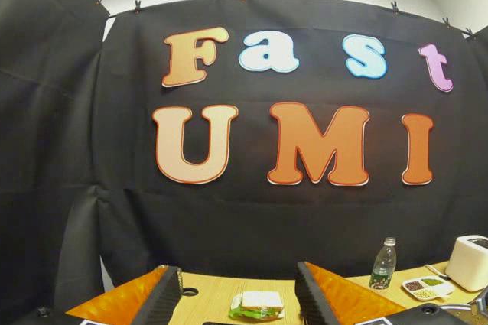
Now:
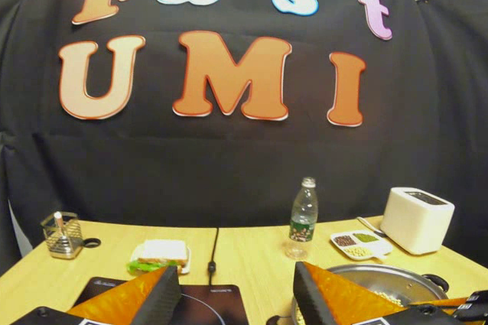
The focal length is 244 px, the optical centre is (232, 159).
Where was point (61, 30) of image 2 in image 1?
[150, 90]
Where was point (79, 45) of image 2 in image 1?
[172, 110]
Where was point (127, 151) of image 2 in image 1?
[224, 213]
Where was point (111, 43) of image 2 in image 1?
[205, 112]
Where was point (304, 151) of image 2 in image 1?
[382, 210]
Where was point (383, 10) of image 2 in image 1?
[442, 59]
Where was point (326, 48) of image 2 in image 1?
[398, 111]
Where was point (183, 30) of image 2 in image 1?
[271, 100]
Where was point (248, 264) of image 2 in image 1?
hidden
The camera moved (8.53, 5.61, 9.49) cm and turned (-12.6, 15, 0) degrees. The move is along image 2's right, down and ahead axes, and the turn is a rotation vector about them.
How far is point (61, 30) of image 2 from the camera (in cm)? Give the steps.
Match in image 1: (150, 90)
Lens distortion: too large to triangulate
Estimated depth ≈ 59.6 cm
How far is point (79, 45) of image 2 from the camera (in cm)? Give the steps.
Match in image 1: (172, 110)
Lens distortion: too large to triangulate
Estimated depth ≈ 61.2 cm
